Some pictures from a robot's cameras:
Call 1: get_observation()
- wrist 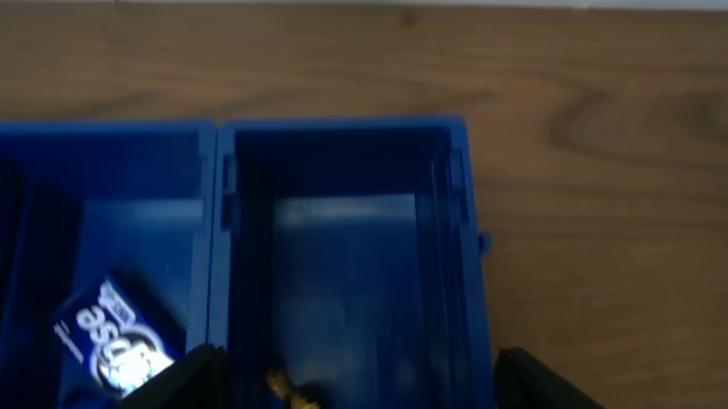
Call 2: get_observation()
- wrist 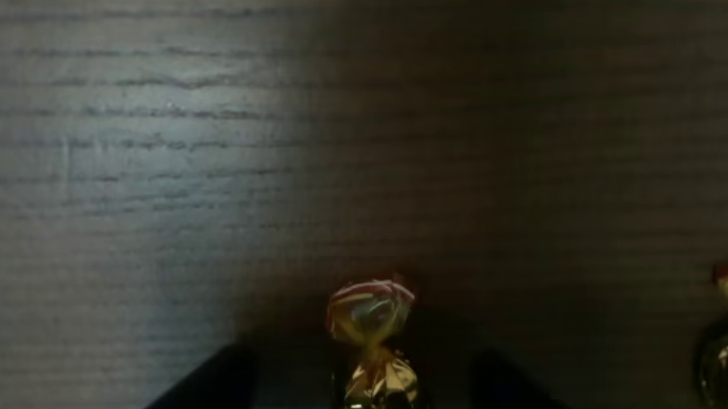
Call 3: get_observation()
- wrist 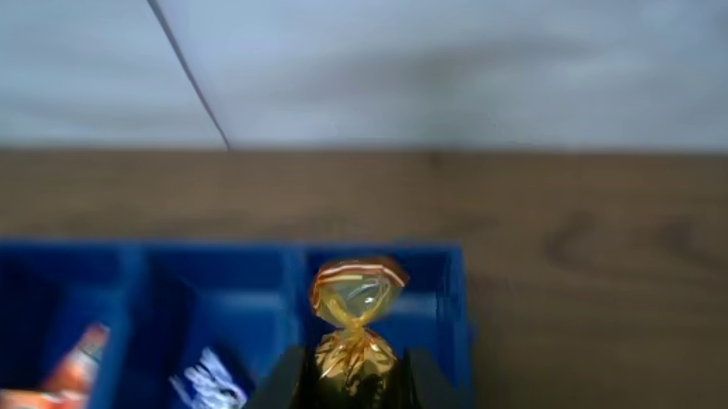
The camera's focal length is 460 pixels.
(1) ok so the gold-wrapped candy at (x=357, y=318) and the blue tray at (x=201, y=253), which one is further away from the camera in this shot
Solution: blue tray
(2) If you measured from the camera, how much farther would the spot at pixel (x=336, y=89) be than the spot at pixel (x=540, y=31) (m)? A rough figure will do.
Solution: 0.05
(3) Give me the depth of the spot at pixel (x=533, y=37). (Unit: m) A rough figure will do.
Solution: 0.27
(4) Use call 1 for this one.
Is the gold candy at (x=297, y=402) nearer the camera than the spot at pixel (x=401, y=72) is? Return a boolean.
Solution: true
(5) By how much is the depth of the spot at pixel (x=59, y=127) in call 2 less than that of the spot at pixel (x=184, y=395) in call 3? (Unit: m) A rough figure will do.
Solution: 0.21
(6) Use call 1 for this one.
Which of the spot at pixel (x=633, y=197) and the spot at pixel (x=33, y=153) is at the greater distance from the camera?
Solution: spot at pixel (x=633, y=197)
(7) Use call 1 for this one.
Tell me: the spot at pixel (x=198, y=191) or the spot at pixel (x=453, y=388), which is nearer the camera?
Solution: spot at pixel (x=453, y=388)
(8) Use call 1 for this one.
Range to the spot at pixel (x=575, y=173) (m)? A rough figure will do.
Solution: 0.28
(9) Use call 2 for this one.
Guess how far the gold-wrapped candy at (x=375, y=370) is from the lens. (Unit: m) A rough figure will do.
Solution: 0.09
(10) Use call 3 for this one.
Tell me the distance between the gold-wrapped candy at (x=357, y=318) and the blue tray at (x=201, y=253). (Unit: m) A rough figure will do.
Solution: 0.22
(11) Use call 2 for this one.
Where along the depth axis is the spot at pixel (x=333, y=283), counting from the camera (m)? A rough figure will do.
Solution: 0.10
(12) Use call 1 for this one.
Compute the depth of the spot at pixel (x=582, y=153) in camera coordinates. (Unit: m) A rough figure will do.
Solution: 0.28
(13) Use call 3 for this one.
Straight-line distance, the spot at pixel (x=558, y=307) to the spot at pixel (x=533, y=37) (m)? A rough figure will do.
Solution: 0.19
